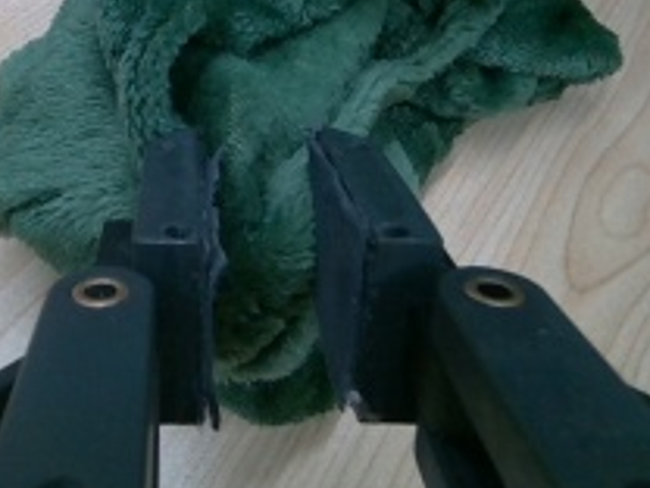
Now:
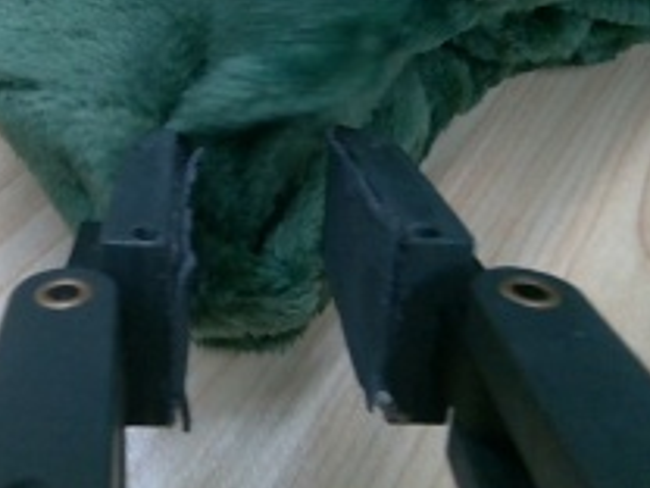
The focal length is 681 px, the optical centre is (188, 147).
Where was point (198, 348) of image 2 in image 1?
hidden
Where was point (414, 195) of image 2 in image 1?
on the gripper
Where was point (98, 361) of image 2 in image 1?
on the gripper
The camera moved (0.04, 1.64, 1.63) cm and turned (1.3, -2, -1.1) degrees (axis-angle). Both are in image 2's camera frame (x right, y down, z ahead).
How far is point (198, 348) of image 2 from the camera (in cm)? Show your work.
Match in image 1: hidden, so can't triangulate
Estimated depth ≈ 13.6 cm
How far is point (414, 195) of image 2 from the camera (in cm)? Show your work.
Match in image 1: it moves with the camera, so can't triangulate
Estimated depth ≈ 8.2 cm
